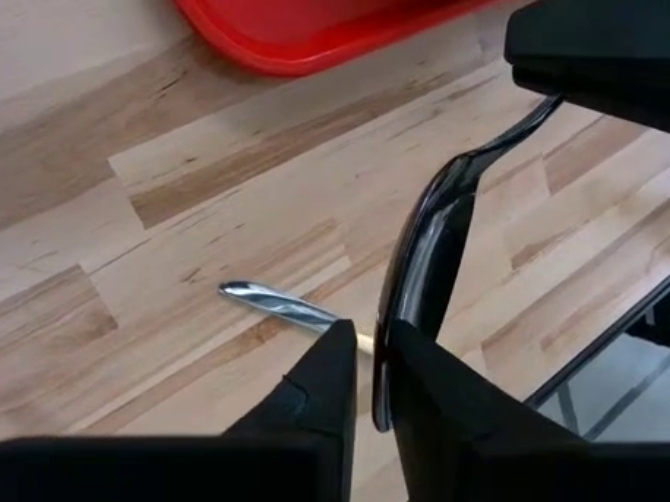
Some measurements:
Q: Please check if the fingers are aligned to the black spoon seen at column 426, row 246 within 1 centimeter.
A: no
Q: For this image, determine the depth of the black spoon seen at column 426, row 246. Round it.
A: 11 centimeters
